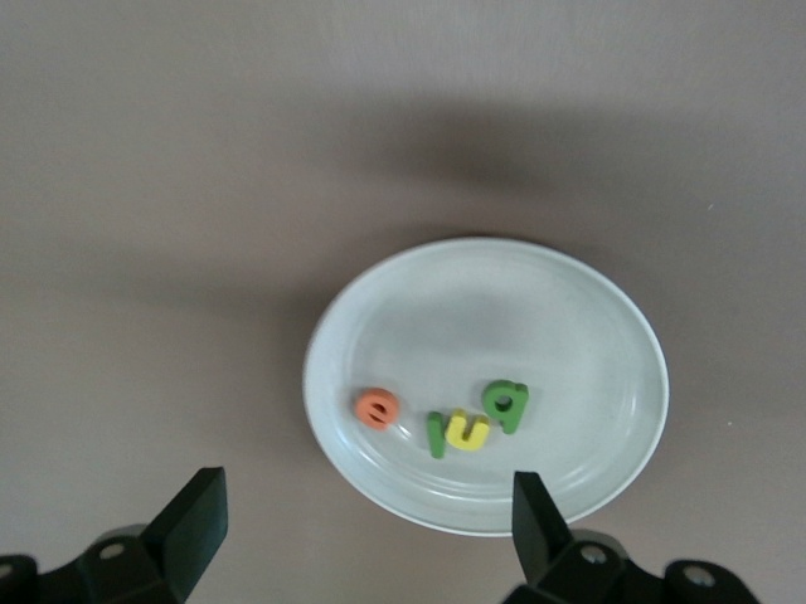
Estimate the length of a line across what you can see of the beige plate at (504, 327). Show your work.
Physical size ≈ 19.7 cm
Edges: (302, 387), (669, 387)
Apparent size = 669 − 302 = 367 px
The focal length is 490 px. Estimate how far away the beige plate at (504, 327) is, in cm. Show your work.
Depth = focal length × physical size / apparent size = 490 × 19.7 / 367 = 26.3 cm
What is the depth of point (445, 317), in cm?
27.4
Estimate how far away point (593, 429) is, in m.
0.29
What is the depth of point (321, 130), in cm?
24.4
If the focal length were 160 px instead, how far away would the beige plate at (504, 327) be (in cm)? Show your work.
Depth = focal length × physical size / apparent size = 160 × 19.7 / 367 = 8.6 cm
